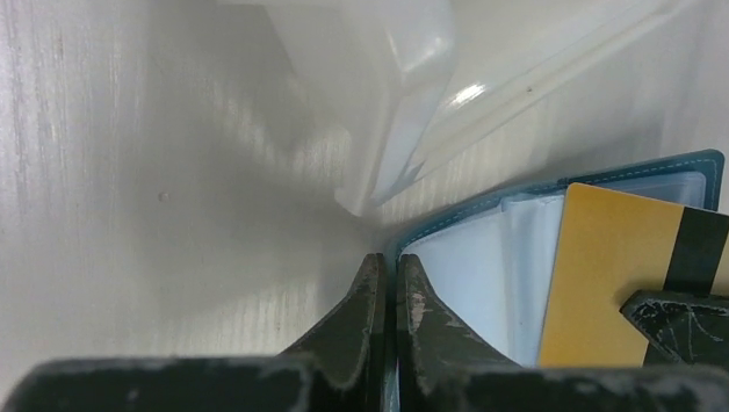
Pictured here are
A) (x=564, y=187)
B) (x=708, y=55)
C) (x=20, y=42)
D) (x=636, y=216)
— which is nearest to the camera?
(x=20, y=42)

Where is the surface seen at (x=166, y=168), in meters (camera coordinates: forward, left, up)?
(0.124, 0.047, 0.009)

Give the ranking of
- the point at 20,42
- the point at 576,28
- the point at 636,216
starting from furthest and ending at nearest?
the point at 636,216 → the point at 576,28 → the point at 20,42

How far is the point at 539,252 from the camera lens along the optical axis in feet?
0.561

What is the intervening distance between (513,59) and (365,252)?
0.071 m

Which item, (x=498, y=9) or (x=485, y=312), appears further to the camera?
(x=485, y=312)

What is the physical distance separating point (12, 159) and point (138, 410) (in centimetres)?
10.1

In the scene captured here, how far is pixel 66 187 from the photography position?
0.116m

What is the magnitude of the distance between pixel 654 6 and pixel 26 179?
159mm

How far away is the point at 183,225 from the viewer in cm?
13.0

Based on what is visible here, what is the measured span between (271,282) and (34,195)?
61 millimetres

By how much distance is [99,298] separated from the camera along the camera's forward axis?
0.128m

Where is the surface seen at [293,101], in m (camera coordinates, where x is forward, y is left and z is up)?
(0.131, 0.018, 0.027)

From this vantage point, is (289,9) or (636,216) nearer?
(289,9)

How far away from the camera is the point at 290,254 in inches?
5.76

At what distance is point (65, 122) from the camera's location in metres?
0.112

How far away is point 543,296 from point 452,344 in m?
0.106

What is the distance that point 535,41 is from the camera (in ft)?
0.411

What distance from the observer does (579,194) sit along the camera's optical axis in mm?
158

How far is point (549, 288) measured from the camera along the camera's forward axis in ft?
0.562

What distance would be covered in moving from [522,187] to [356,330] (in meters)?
0.106

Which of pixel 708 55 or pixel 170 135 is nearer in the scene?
pixel 170 135

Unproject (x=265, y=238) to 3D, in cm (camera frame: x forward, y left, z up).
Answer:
(14.1, 2.7, -0.9)
